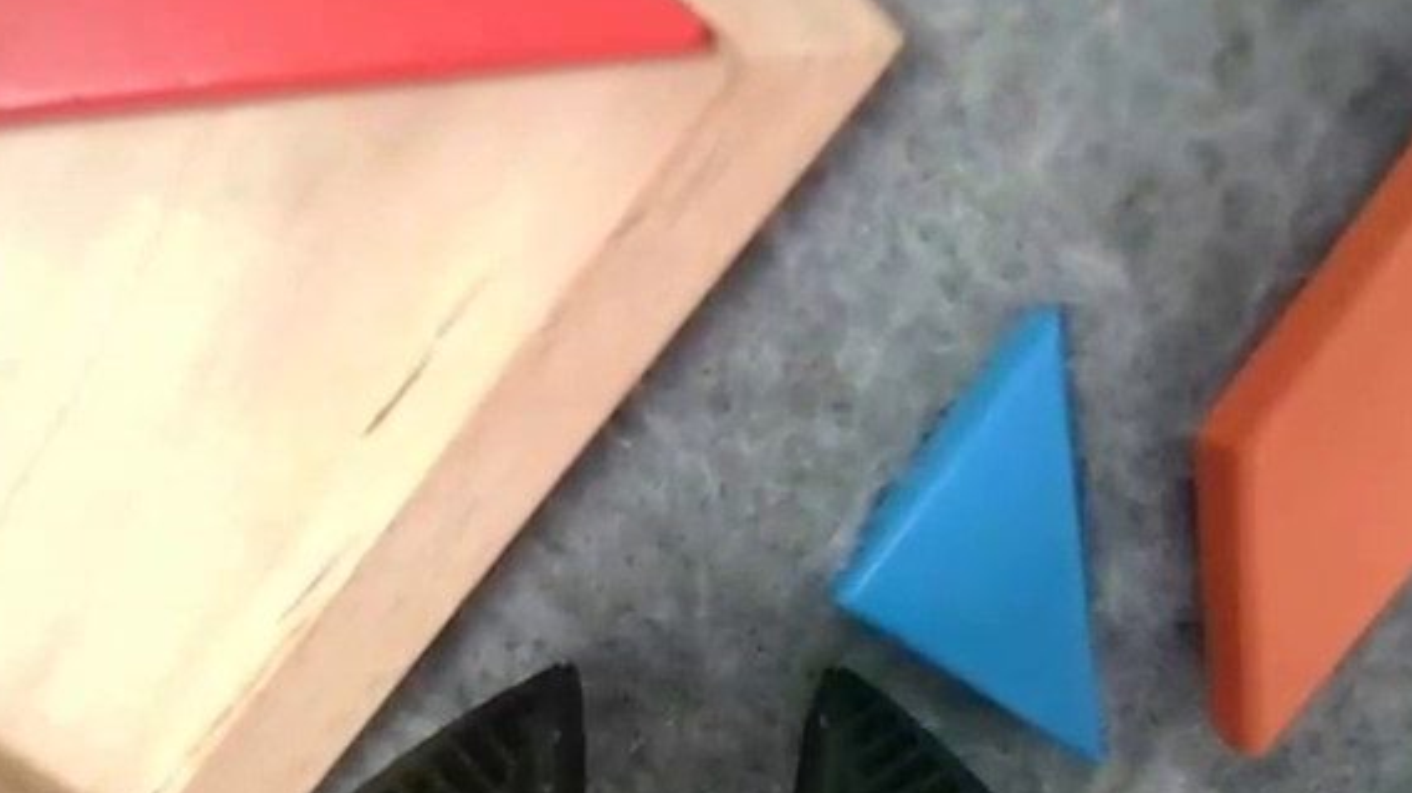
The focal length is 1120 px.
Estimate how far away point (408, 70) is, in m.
0.10
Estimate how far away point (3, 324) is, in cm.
10.3
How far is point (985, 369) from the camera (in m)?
0.11
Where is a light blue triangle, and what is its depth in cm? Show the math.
Location: (988, 545)
Endpoints: (850, 553), (1080, 532)
Size in pixels = √((1080 - 850)² + (553 - 532)²) = 231 px
True size ≈ 2.2 cm
Depth = focal length · true size / size in pixels = 1120 · 2.2 / 231 = 10.7 cm
